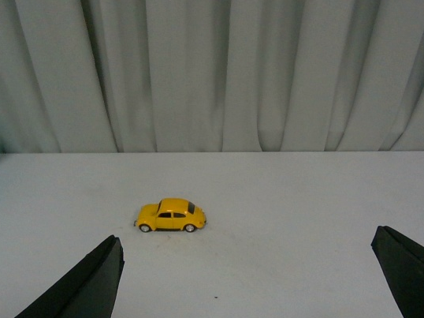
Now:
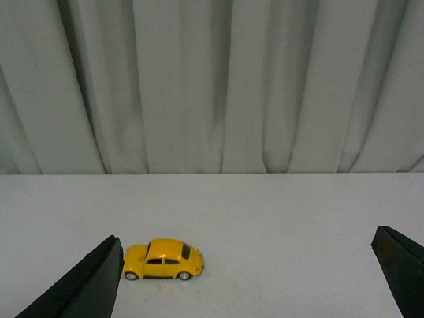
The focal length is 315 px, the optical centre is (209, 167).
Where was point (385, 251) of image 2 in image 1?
on the gripper
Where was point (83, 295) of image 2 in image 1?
on the gripper
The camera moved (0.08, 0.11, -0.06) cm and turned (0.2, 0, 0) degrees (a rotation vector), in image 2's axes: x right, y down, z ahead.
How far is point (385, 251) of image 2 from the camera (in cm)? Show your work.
Match in image 1: it moves with the camera, so can't triangulate
Depth by eye ≈ 9.4 cm
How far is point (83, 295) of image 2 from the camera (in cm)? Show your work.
Match in image 1: it moves with the camera, so can't triangulate
Depth by eye ≈ 7.5 cm
